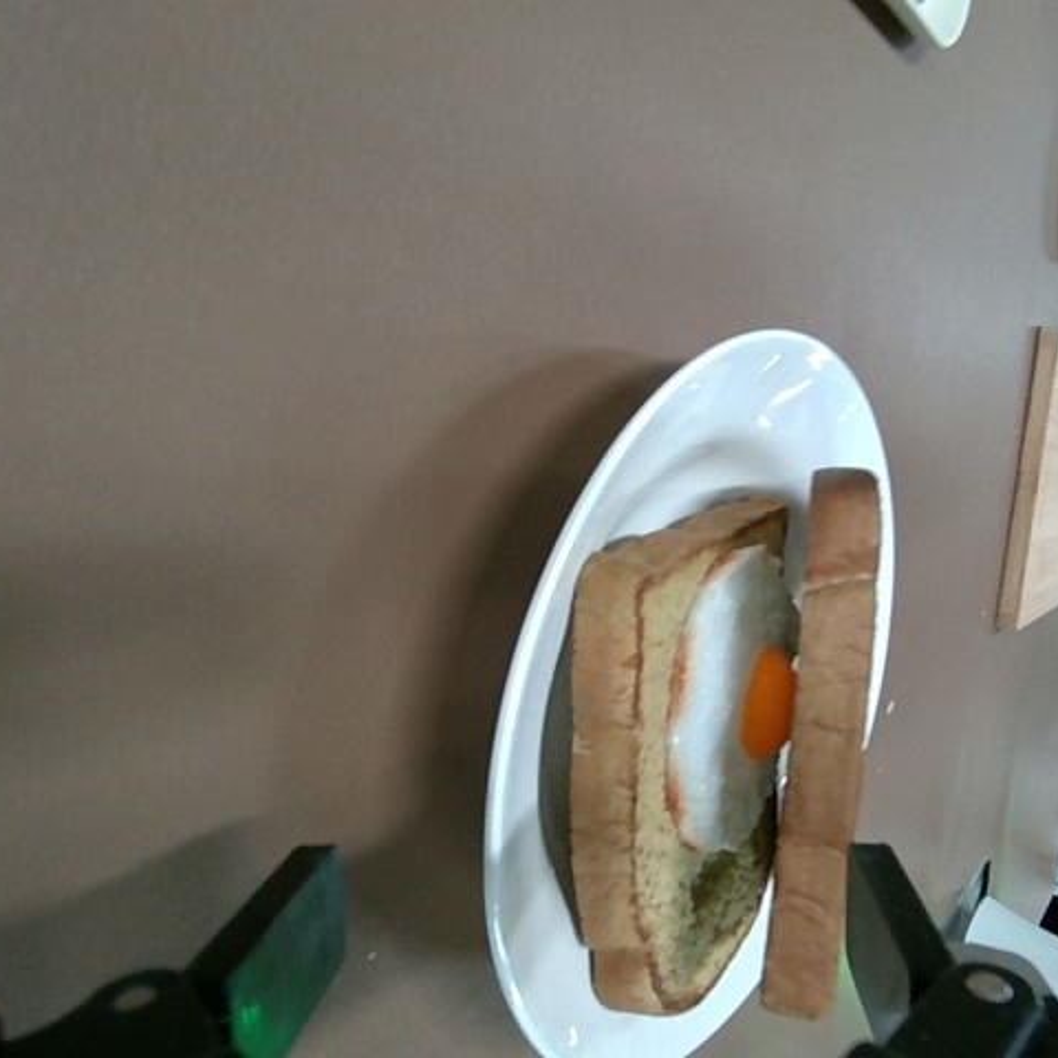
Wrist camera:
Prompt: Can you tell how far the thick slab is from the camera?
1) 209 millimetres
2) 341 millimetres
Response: 1) 209 millimetres

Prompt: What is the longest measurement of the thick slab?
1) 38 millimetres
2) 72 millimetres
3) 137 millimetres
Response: 3) 137 millimetres

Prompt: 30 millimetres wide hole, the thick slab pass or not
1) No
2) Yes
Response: 2) Yes

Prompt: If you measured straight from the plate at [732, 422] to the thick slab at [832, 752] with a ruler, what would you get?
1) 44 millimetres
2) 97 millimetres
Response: 2) 97 millimetres

